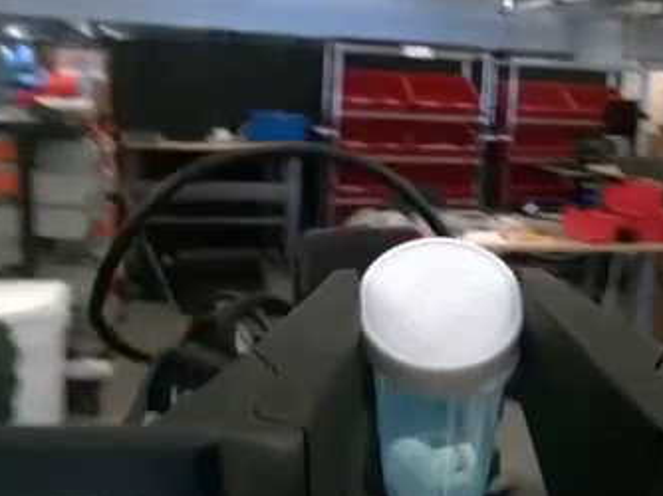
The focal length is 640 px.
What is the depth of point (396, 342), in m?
0.094
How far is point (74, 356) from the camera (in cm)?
270.6
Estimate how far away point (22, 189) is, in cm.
246.3
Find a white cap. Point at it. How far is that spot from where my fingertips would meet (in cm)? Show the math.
Where the fingertips would meet: pixel (432, 294), depth ≈ 10.9 cm
White cap: pixel (439, 292), depth ≈ 9.9 cm
Ahead = object depth - fingertip depth = 9.9 - 10.9 = -1.0 cm
Right of the fingertips ≈ 0.0 cm
Down from the fingertips ≈ -0.2 cm
Total distance = √(ahead² + right² + down²) = √((-1.0)² + 0.0² + (-0.2)²) = 1.0 cm
